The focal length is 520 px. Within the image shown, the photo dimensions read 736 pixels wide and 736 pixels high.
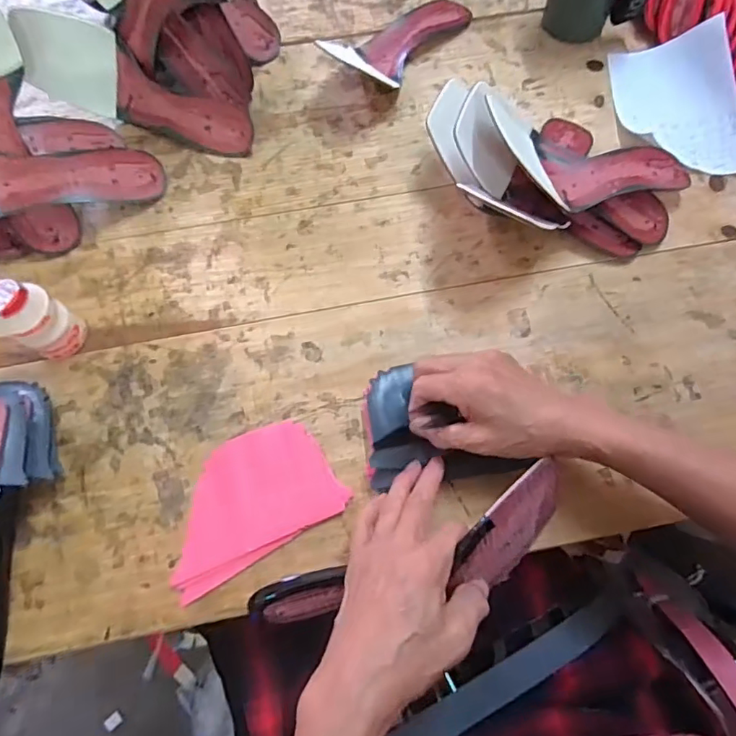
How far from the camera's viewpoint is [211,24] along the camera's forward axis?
1.788ft

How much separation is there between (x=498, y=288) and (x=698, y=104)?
1.078 feet

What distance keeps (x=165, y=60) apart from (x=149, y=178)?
129mm

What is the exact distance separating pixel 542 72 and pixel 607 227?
240 mm

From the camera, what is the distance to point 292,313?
49.1cm

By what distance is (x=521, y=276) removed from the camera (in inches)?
19.40

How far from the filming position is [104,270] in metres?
0.520

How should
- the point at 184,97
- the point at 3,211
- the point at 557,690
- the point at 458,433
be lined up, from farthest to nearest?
the point at 184,97 > the point at 3,211 > the point at 557,690 > the point at 458,433

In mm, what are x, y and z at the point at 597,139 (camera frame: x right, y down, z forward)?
(257, -256, 548)

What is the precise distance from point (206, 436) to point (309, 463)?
94 mm

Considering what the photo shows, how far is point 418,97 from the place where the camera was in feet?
1.889

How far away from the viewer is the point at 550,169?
0.473 m

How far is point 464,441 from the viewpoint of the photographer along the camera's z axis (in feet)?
1.249

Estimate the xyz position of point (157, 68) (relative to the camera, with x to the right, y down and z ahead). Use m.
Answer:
(-0.225, -0.322, 0.547)

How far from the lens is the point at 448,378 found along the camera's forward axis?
38.1 cm

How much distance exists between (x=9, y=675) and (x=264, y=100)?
1.084 metres

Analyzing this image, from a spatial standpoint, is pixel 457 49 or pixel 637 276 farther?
pixel 457 49

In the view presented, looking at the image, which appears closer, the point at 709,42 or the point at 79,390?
the point at 79,390

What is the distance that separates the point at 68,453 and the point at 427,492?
0.988 feet

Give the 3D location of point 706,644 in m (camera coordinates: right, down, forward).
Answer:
(0.359, 0.290, 0.557)

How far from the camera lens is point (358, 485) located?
432 mm

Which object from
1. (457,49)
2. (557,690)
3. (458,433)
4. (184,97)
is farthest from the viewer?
(457,49)

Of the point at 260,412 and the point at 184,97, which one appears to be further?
the point at 184,97
